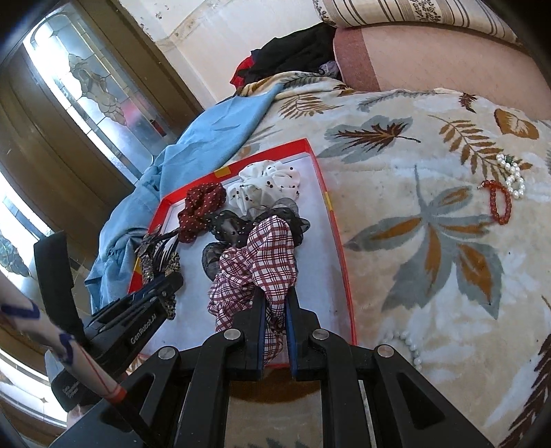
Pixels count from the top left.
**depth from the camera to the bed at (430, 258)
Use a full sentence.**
In this image, the depth of the bed at (430, 258) is roughly 0.139 m.

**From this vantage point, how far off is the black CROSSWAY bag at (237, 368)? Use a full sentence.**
I don't see the black CROSSWAY bag anywhere in the frame.

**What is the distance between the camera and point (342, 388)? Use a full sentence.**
The depth of point (342, 388) is 0.049 m.

